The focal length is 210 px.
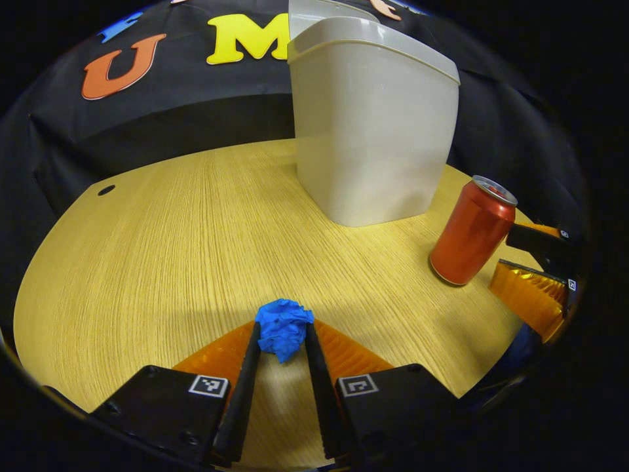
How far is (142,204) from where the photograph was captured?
25.9cm

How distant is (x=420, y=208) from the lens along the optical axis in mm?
252

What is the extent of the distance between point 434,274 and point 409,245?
4.8cm

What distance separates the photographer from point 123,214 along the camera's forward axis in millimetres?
233

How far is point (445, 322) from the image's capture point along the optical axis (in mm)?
144

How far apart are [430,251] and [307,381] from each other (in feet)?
0.639

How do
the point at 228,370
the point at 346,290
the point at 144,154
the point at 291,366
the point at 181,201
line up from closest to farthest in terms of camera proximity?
the point at 228,370
the point at 291,366
the point at 346,290
the point at 181,201
the point at 144,154

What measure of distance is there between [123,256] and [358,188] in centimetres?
27.6

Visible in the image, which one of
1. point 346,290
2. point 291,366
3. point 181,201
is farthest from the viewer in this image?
point 181,201

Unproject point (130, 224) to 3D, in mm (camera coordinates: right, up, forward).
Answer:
(-261, 22, 213)

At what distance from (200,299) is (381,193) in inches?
8.09

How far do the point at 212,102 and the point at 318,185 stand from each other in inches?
18.78

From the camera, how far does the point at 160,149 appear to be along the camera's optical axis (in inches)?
16.52

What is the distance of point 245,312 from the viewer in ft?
0.462

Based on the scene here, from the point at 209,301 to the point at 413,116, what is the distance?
0.256 metres

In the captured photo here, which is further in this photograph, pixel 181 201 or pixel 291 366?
pixel 181 201

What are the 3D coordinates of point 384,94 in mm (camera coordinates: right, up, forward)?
(63, 132, 128)

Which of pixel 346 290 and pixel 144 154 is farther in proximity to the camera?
pixel 144 154

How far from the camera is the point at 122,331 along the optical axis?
0.330 feet

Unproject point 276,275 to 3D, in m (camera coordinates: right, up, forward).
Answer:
(-0.032, -0.038, 0.173)

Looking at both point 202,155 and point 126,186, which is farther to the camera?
point 202,155

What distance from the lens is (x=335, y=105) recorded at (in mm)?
150

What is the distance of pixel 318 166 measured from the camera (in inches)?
9.04
